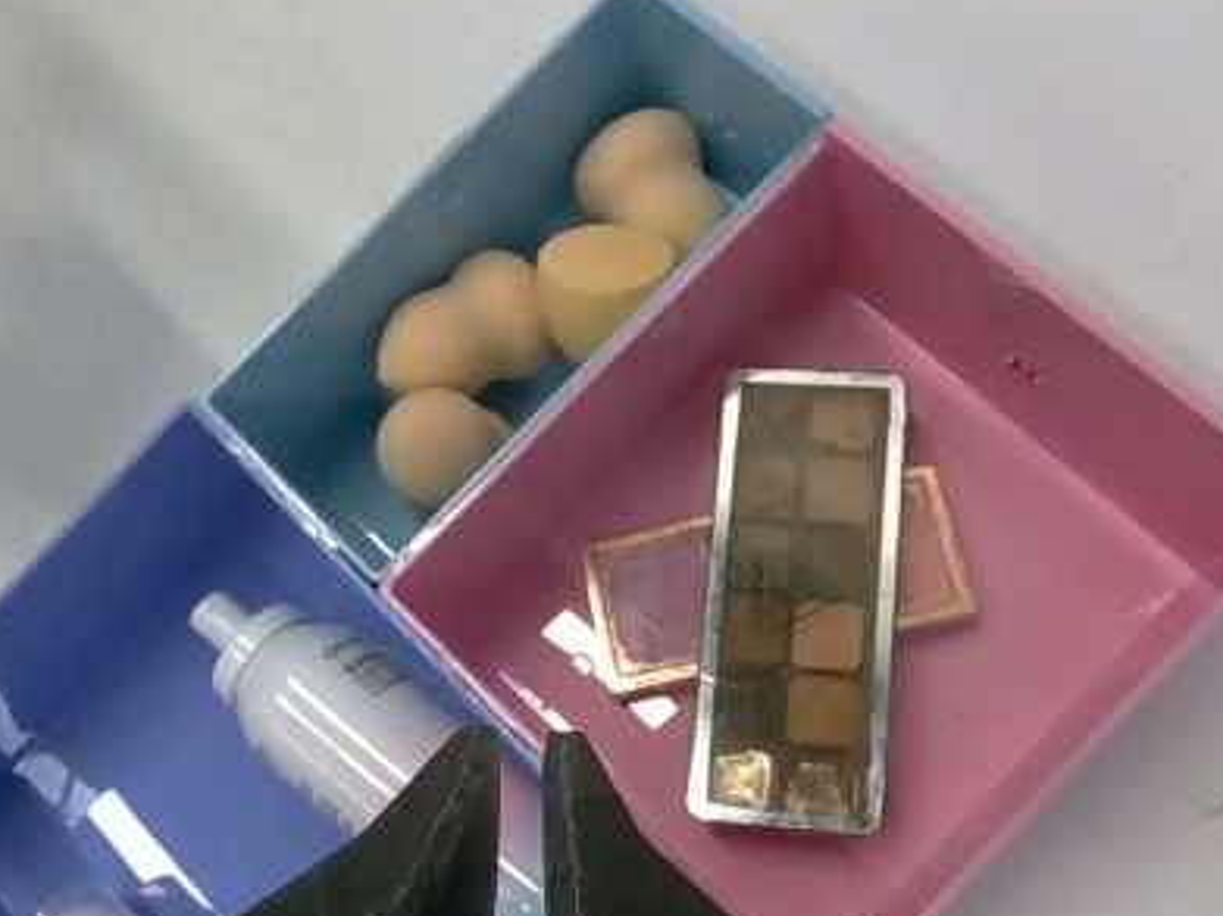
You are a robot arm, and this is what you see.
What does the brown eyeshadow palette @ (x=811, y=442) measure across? About 5 centimetres across.
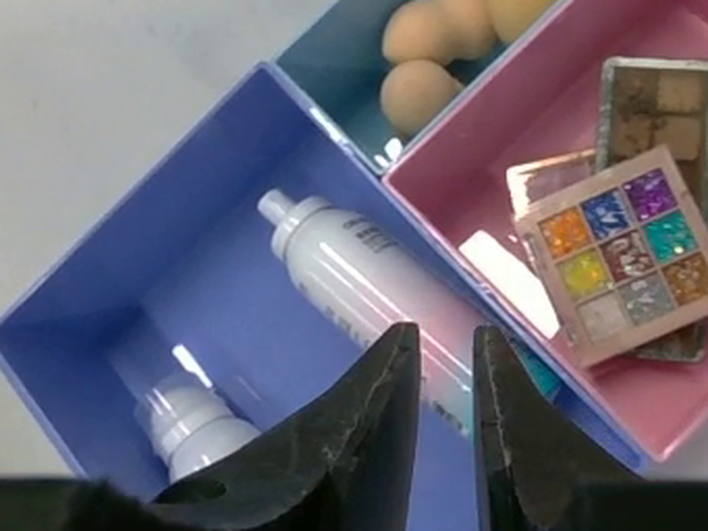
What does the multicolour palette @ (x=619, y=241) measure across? About 7 centimetres across.
